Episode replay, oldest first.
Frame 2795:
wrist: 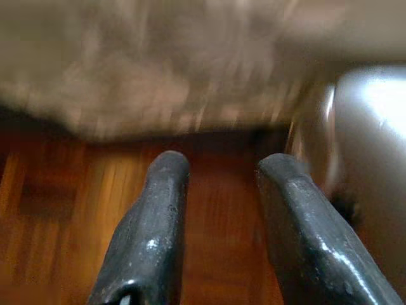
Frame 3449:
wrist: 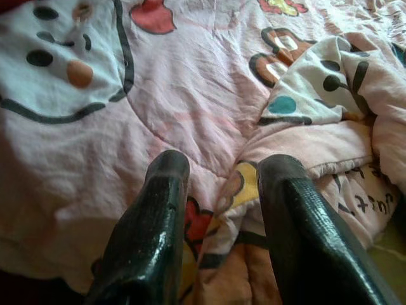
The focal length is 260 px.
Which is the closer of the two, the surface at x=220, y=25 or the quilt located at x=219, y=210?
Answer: quilt located at x=219, y=210
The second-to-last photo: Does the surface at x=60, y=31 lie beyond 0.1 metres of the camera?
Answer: yes
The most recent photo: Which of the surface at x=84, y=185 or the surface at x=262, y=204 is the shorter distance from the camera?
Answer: surface at x=262, y=204
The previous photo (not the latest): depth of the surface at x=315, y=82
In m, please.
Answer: 0.211
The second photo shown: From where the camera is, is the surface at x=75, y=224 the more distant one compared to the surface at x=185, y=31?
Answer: no
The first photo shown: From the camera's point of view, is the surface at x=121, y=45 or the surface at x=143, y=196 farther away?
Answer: surface at x=121, y=45
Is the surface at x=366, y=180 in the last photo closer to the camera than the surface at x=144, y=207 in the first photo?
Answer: no
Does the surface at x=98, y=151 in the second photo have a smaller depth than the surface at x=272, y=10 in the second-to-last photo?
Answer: no
